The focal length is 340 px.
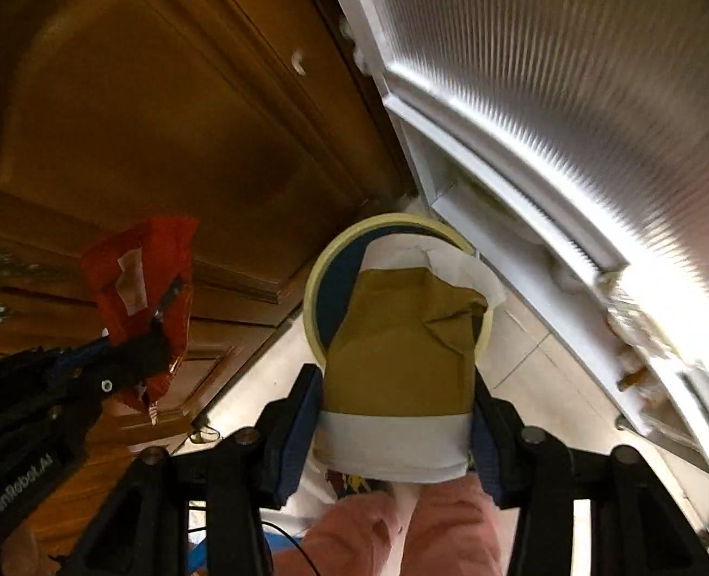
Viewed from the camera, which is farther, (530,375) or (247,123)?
(530,375)

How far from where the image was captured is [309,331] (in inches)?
16.71

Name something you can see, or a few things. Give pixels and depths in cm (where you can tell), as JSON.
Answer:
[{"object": "crushed paper cup", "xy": [404, 345], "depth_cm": 11.4}, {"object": "wrapper", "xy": [137, 280]}]

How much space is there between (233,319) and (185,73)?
1.306 feet

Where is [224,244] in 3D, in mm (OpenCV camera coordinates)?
(-161, -53, 390)

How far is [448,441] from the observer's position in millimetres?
96

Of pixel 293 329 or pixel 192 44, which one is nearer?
pixel 192 44

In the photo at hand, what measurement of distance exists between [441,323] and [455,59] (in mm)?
169

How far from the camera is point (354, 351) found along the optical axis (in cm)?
11.7

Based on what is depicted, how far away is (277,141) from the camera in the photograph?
1.056ft

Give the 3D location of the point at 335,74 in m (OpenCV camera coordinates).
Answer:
(-0.024, -0.216, 0.289)

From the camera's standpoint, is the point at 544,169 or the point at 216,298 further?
the point at 216,298

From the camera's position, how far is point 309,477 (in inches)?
25.40

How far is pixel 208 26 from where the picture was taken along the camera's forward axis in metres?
0.173

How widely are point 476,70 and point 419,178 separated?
0.884ft

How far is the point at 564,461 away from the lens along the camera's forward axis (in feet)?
0.208

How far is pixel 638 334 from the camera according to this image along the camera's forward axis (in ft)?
0.546

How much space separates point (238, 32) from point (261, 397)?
0.697m
